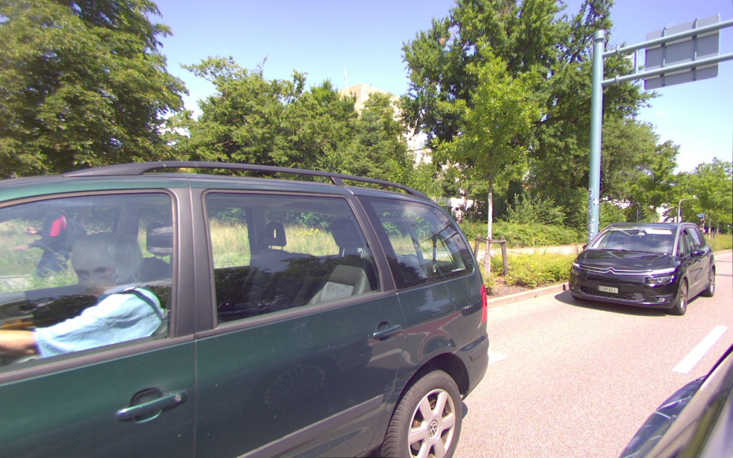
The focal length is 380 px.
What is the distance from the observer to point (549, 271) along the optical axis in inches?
381

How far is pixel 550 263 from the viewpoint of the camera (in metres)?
9.54

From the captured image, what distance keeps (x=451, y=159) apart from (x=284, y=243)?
22.7ft

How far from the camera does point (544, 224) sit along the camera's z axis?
2297 cm

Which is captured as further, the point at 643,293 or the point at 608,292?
the point at 608,292

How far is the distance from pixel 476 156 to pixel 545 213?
58.1ft

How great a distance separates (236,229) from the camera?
1740mm

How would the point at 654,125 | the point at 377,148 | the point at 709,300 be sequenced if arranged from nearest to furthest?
the point at 709,300 → the point at 377,148 → the point at 654,125

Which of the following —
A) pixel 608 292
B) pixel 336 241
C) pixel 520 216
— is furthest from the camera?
pixel 520 216

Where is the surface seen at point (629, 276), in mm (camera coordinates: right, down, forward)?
(4704, 872, 6652)

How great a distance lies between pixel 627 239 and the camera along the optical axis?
8.56 metres

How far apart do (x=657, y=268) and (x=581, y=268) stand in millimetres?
1211

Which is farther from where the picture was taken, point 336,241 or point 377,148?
point 377,148

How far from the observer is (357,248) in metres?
3.77

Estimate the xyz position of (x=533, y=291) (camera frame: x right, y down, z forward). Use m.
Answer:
(3.70, 1.39, 8.16)

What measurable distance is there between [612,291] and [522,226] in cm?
1544

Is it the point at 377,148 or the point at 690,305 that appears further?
the point at 377,148

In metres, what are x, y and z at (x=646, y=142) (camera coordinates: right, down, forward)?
(29.32, -8.15, 38.97)

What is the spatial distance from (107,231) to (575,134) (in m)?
26.1

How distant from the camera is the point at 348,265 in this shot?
370cm

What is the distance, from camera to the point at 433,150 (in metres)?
9.00

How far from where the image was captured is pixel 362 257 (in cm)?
367

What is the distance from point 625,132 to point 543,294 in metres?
32.8
